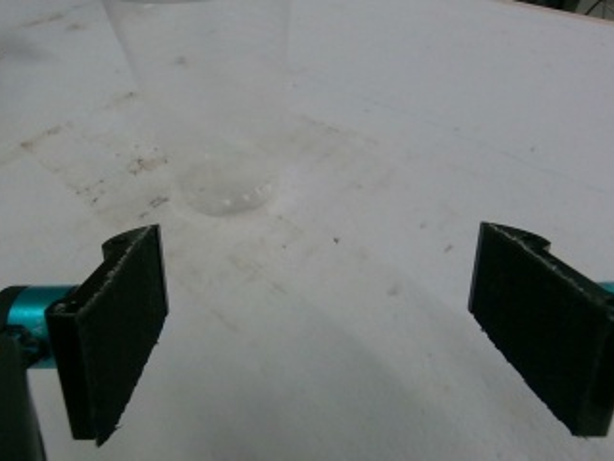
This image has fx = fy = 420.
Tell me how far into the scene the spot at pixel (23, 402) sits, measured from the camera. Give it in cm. 4.7
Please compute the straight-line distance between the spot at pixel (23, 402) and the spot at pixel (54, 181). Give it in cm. 18.0
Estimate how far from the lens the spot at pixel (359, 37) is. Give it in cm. 31.3
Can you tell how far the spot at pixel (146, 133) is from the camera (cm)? 22.6
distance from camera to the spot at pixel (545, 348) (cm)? 8.0
